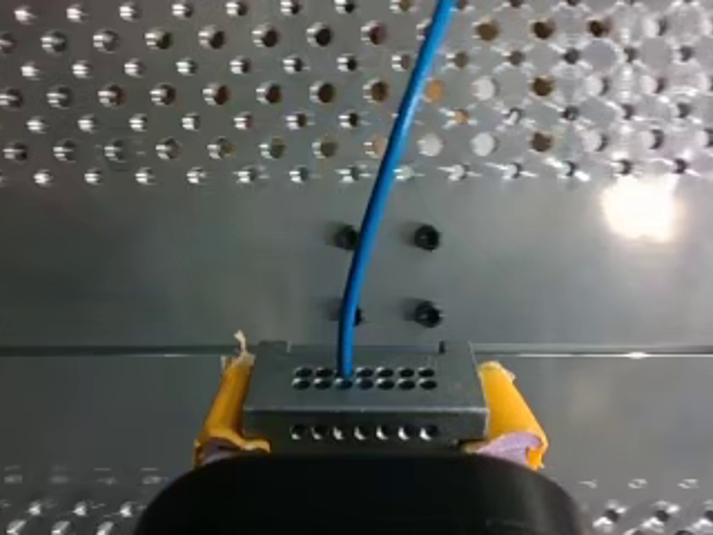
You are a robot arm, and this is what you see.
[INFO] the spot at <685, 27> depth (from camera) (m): 0.243
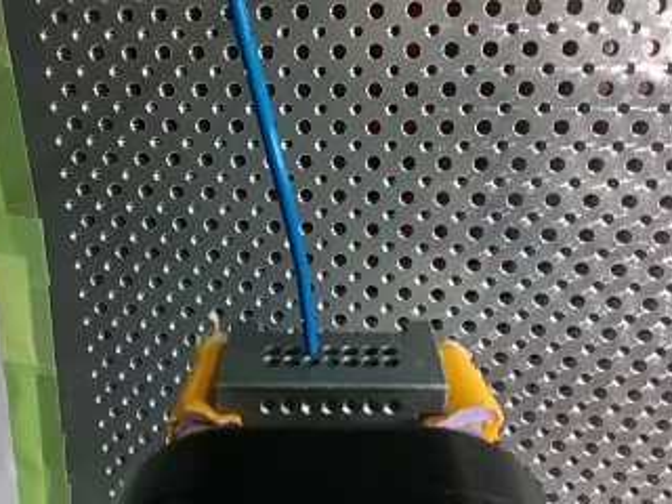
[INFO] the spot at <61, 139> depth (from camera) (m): 0.386
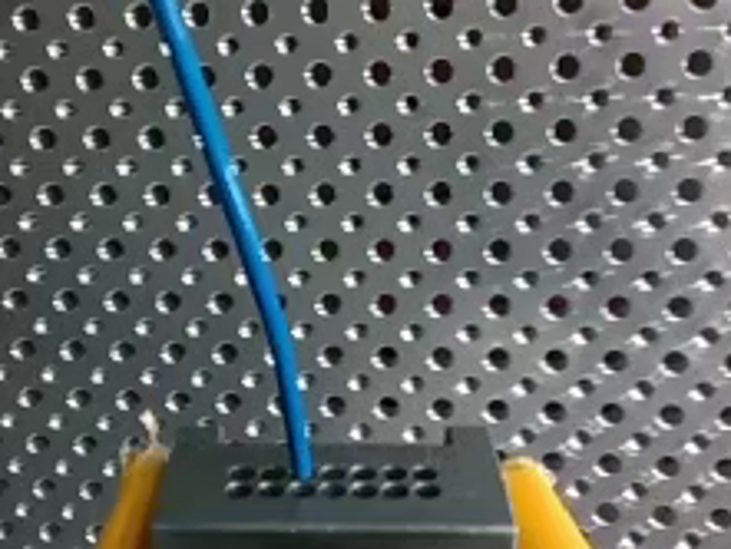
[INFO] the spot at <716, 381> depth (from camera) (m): 0.353
